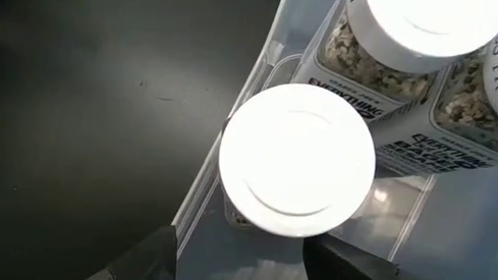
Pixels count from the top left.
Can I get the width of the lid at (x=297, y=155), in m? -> roughly 0.044 meters
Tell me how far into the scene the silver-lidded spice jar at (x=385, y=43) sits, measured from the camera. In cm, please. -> roughly 9.9 centimeters
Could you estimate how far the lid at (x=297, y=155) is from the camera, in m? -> roughly 0.094 meters
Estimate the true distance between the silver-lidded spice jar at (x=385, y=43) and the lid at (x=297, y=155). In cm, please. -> roughly 4.5 centimeters
